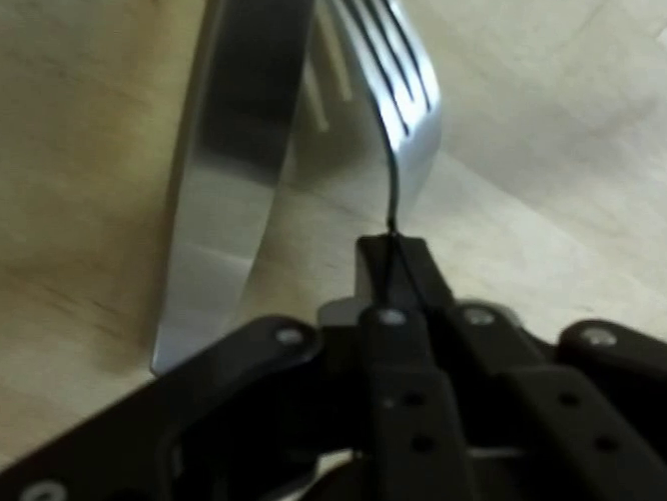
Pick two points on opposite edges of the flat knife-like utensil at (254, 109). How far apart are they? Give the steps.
True span ≈ 2.4 cm
Opposite edges: (186, 96), (294, 118)
Apparent span = √((294 − 186)² + (118 − 96)²) = 110 px
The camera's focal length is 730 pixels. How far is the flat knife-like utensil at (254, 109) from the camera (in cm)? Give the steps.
Depth = focal length × true span ÷ apparent span = 730 × 2.4 ÷ 110 = 15.9 cm
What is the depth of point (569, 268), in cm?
19.6
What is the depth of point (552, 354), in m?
0.123
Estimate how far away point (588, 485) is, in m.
0.080
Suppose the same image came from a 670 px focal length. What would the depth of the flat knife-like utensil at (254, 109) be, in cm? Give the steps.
Depth = focal length × true span ÷ apparent span = 670 × 2.4 ÷ 110 = 14.6 cm
